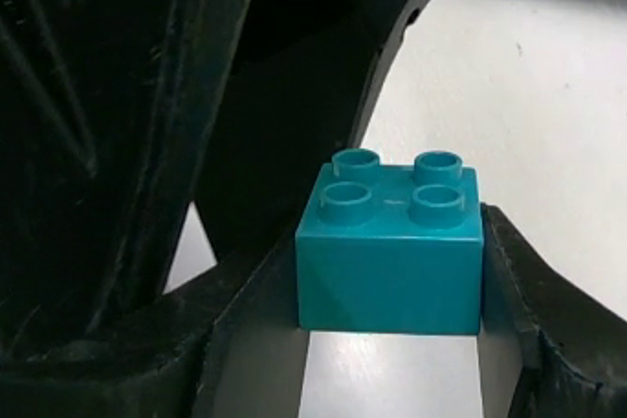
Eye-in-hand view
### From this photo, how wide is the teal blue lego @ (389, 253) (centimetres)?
~3.1 cm

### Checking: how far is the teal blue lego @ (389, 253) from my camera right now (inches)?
~4.7 in

